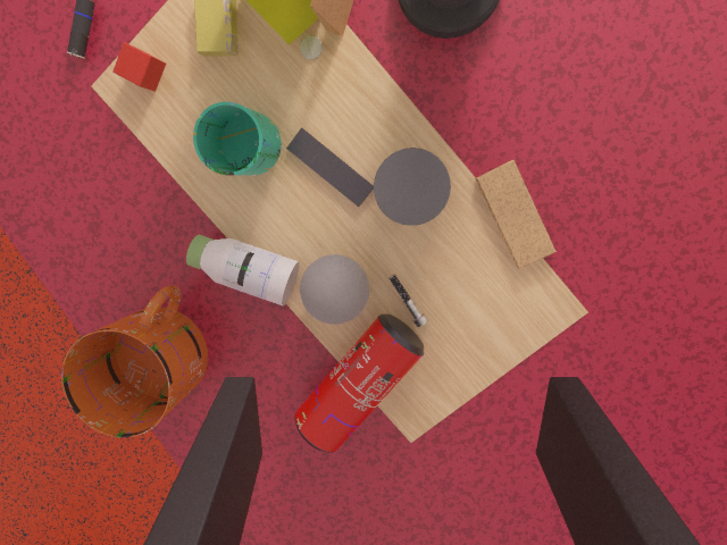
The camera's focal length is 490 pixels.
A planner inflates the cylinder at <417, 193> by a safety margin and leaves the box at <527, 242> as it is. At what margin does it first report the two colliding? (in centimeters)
2.7
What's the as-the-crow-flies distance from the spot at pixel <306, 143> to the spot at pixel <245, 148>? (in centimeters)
5.6
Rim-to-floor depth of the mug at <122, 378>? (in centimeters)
7.4
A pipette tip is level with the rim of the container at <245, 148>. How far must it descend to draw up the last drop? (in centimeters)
5.3
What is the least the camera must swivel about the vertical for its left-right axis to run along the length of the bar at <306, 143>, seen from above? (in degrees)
39
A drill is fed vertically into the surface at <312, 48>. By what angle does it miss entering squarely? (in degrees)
0
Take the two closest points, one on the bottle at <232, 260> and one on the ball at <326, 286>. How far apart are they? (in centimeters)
1.0
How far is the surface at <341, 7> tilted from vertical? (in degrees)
14
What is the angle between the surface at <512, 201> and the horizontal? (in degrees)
0
